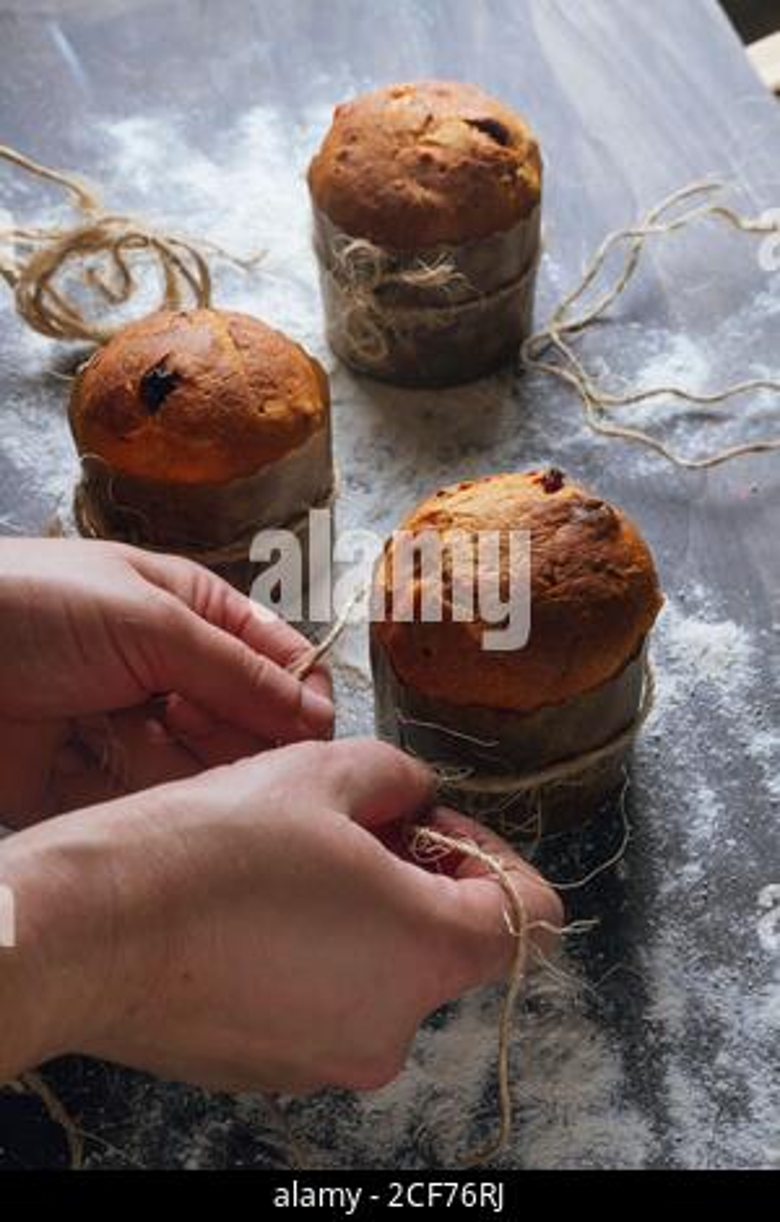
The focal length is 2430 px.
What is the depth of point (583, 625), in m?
0.728
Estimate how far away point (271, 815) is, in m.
0.655
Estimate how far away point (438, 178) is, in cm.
87.0
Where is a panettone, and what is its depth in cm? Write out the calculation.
Position in the image: (529, 677)
Endpoints: (518, 820), (523, 474)
Size in the image = sqrt((523 - 518)^2 + (820 - 474)^2) = 346 px
Real size: about 10.5 cm
Depth = focal length * real size / size in the image = 2430 * 10.5 / 346 = 73.7 cm
